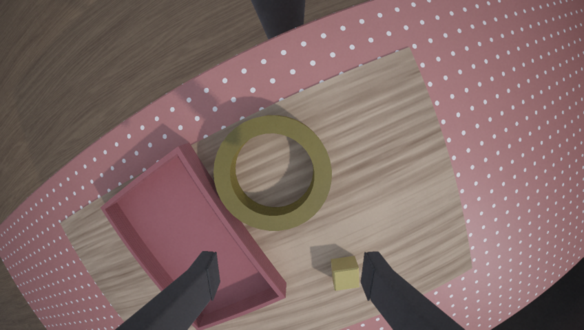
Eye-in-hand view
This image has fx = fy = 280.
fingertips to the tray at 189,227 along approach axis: 126 mm
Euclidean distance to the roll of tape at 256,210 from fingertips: 113 mm
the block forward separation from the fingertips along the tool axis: 99 mm
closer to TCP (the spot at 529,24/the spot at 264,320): the spot at 264,320
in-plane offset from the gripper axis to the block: 55 mm right, then 69 mm down
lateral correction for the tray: left
